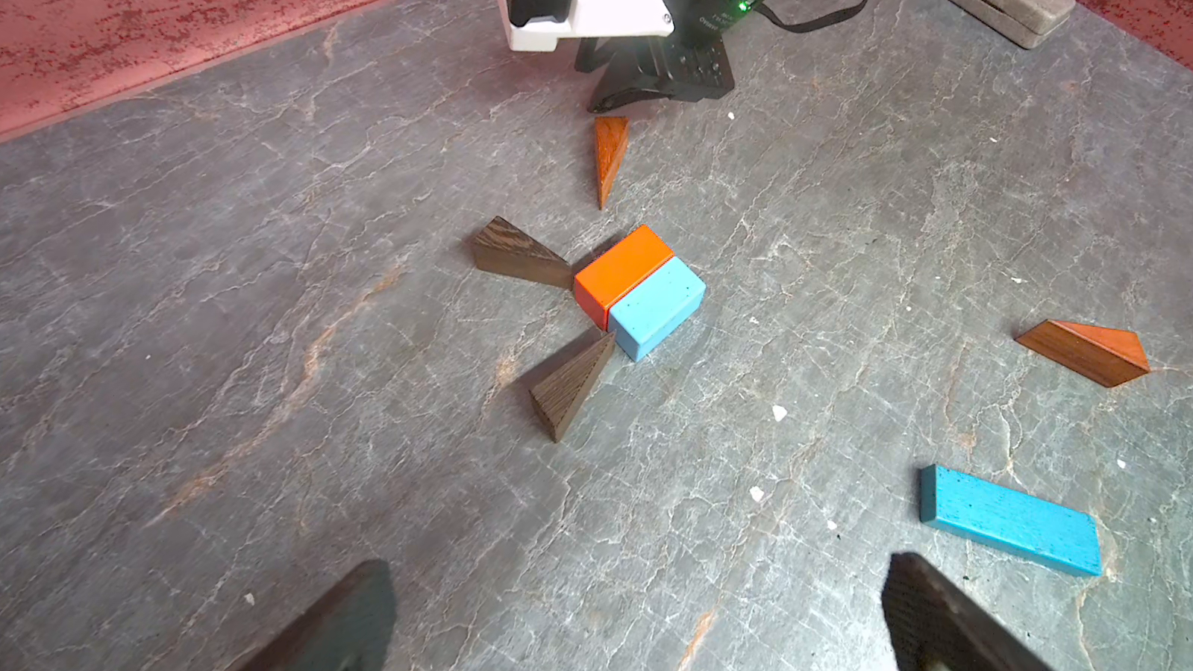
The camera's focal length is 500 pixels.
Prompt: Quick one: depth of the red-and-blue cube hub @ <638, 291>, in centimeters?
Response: It's roughly 30.6 centimeters from the lens.

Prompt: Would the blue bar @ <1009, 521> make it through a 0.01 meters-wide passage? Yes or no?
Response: No.

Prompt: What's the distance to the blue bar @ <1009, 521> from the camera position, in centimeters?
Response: The blue bar @ <1009, 521> sits about 27.6 centimeters away.

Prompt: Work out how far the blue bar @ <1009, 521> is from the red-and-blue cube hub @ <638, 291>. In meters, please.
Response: It comes to 0.238 meters.

